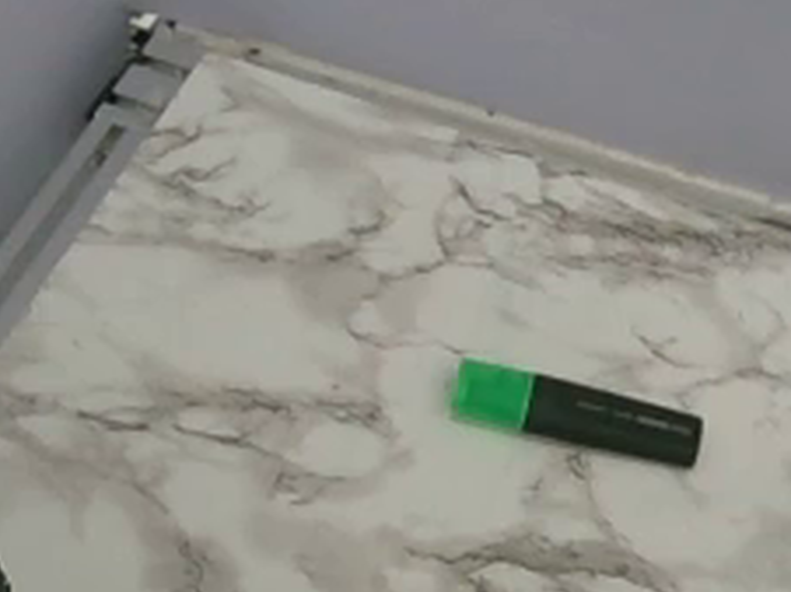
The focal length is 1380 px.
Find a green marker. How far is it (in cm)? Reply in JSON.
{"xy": [502, 397], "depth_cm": 57.3}
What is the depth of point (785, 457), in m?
0.581
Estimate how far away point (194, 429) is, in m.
0.571
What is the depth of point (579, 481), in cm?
56.9
